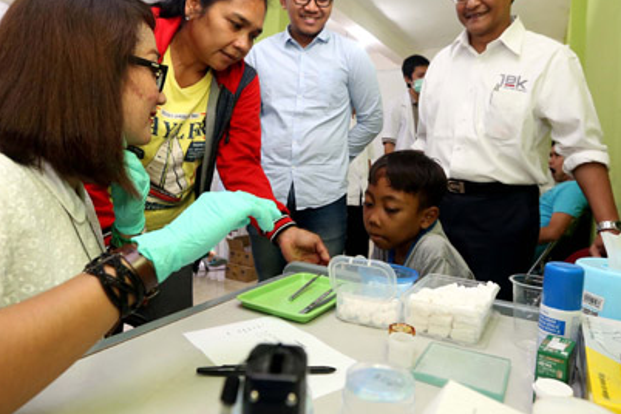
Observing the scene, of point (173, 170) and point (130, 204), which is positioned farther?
point (173, 170)

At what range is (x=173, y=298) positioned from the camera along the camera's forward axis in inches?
57.5

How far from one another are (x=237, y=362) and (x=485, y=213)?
3.79 ft

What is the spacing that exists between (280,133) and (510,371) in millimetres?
1561

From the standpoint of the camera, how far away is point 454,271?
1424 mm

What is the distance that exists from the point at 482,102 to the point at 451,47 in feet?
1.01

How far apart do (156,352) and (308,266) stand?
577 millimetres

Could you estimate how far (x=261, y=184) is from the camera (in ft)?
5.32

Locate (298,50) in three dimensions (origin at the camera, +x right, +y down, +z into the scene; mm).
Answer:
(-55, -745, 2161)

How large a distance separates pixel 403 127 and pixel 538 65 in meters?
2.74

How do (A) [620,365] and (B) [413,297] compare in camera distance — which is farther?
(B) [413,297]

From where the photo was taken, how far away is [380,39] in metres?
6.48

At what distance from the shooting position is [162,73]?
953 mm

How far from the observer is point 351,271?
3.27 feet

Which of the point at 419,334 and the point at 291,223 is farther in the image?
the point at 291,223

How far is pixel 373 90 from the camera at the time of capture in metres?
2.32

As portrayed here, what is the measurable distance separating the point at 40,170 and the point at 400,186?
42.7 inches

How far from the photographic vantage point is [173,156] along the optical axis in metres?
1.43

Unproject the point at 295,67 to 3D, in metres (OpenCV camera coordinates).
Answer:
(-0.07, -0.66, 2.15)

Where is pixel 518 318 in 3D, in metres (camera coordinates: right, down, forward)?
(0.43, 0.23, 0.98)

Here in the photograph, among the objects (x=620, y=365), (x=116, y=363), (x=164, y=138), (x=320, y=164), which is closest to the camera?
(x=620, y=365)

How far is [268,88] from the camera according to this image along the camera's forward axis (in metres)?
2.14

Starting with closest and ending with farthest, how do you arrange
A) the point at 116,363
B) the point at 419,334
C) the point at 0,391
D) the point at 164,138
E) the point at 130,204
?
the point at 0,391 → the point at 116,363 → the point at 419,334 → the point at 130,204 → the point at 164,138
